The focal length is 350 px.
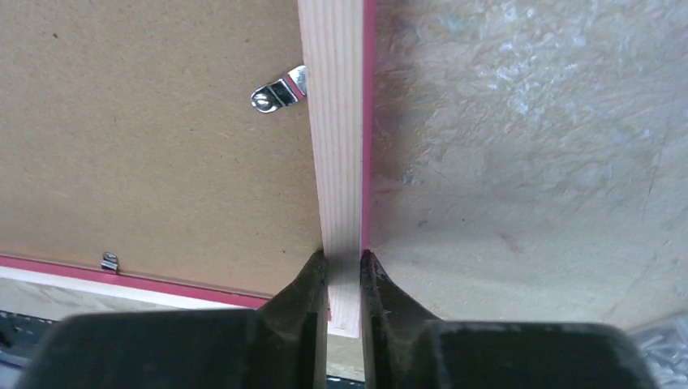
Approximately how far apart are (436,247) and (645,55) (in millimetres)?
92

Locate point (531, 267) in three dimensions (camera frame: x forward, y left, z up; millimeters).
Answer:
(148, -76, -29)

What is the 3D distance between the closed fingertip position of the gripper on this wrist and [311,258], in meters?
0.022

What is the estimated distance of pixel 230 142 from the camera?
12.4cm

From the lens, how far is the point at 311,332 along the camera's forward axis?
6.9 cm

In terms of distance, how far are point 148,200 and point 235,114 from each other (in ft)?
0.223

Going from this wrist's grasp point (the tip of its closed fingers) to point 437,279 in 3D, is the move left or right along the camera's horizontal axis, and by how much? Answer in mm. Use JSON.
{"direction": "right", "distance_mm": 43}

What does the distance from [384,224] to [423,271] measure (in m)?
0.035

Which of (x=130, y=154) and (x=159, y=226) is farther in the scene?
(x=159, y=226)

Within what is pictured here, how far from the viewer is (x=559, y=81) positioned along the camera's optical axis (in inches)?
3.67

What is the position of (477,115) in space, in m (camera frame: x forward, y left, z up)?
(0.104, -0.038, 0.025)

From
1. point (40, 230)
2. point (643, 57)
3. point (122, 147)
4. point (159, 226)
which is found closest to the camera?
point (643, 57)

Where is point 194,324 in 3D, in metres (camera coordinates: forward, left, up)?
(0.033, 0.015, -0.012)

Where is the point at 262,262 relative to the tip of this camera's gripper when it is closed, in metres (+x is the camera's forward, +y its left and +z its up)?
(0.019, 0.040, -0.004)

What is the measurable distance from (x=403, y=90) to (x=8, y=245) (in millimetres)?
257

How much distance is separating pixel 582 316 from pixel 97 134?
22.4cm

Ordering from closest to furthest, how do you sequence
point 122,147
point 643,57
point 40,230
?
1. point 643,57
2. point 122,147
3. point 40,230

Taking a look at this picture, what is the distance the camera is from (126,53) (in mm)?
107

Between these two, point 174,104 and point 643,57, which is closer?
point 643,57

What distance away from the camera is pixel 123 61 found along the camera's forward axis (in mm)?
109

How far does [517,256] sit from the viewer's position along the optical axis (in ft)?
0.474

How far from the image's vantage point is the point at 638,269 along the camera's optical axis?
137 mm

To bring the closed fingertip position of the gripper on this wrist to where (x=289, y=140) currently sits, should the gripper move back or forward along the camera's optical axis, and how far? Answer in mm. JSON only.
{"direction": "back", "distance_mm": 30}

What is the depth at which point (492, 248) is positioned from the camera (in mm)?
143

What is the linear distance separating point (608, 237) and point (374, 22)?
11.4 centimetres

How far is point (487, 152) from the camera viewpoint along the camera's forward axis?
0.113 meters

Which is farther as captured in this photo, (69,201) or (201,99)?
(69,201)
